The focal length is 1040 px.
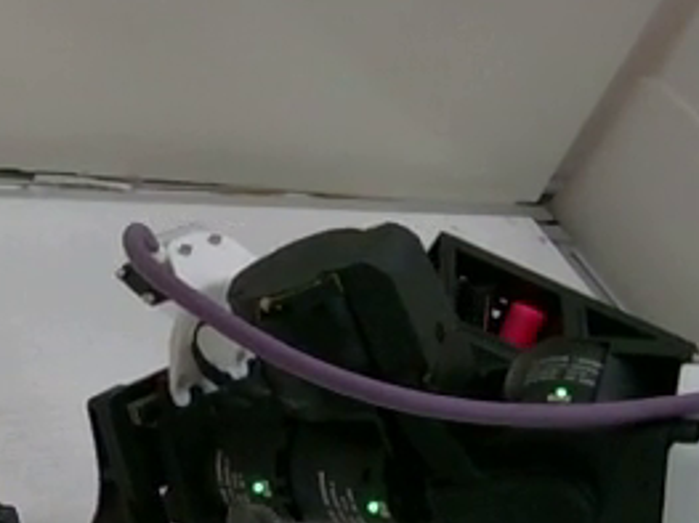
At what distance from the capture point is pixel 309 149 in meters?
0.922

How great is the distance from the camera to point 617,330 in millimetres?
709

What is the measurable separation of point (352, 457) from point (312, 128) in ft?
1.792

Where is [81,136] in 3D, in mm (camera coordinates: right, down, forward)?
(-205, -96, 792)

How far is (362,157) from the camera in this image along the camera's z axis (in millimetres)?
963

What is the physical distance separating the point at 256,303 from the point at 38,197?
435 mm

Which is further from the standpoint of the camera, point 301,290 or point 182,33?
point 182,33

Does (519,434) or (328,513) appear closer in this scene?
(519,434)

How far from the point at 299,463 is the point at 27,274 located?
0.349 m

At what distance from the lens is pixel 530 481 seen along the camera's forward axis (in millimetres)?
357

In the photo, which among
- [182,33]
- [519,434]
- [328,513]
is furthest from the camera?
[182,33]

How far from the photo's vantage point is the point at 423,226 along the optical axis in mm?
961

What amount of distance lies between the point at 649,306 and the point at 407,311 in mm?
720

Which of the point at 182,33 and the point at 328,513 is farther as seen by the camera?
the point at 182,33

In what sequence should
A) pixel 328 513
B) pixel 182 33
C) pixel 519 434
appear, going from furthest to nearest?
1. pixel 182 33
2. pixel 328 513
3. pixel 519 434

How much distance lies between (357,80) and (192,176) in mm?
156

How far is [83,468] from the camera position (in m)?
0.580

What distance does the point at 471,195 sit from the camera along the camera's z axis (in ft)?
3.521

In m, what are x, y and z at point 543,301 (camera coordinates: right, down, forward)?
(0.121, 0.028, 0.702)

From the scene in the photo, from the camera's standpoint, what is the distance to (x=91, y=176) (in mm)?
814

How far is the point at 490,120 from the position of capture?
1010mm

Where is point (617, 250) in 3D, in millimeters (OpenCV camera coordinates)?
(254, -6, 1078)

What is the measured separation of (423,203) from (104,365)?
44.2 centimetres
